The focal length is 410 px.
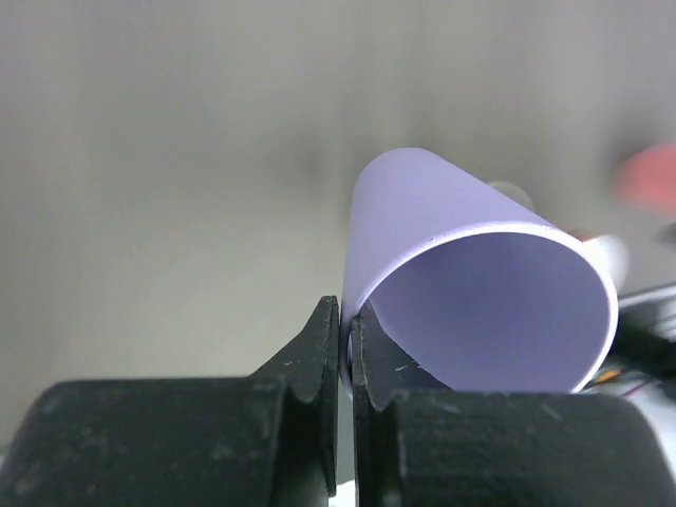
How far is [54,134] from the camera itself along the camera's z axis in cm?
24.6

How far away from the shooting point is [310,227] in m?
0.33

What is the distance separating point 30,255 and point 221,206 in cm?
12.1

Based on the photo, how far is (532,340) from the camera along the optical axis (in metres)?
0.15

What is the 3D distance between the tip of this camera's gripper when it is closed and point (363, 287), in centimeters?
3.7

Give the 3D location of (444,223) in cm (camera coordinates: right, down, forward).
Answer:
(2.8, -0.8, 11.3)

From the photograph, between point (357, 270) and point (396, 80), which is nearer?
point (357, 270)

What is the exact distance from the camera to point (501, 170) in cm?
39.5

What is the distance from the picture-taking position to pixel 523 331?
155 mm

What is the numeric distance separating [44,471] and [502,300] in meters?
0.17

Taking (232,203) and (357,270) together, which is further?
(232,203)

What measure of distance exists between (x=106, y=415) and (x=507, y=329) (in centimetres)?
15.4

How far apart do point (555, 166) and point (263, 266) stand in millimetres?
316

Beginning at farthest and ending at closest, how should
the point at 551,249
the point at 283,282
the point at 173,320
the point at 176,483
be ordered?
the point at 283,282 > the point at 173,320 > the point at 551,249 > the point at 176,483

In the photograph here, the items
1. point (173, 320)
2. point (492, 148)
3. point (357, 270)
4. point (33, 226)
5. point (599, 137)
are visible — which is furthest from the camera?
point (599, 137)

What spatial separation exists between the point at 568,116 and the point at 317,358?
1.427 ft

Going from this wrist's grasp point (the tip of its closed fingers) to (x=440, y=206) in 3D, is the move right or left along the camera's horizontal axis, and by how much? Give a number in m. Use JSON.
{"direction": "right", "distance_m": 0.029}

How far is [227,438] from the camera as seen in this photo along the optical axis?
0.102 feet

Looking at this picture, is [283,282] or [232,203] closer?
[232,203]

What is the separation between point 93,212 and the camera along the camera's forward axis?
26.4cm

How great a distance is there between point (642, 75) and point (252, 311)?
485 mm

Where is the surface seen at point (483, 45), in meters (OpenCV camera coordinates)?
(0.122, -0.181, 0.356)

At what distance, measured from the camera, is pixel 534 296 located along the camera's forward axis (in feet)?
0.51

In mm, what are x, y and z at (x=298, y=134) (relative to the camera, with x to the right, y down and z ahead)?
(-34, -89, 307)

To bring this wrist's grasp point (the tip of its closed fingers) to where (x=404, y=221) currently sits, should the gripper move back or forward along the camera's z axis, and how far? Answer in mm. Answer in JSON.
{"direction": "back", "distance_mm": 22}

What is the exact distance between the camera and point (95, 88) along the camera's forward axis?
250 mm

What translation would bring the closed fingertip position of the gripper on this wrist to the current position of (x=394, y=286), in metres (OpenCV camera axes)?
(0.024, -0.003, 0.052)
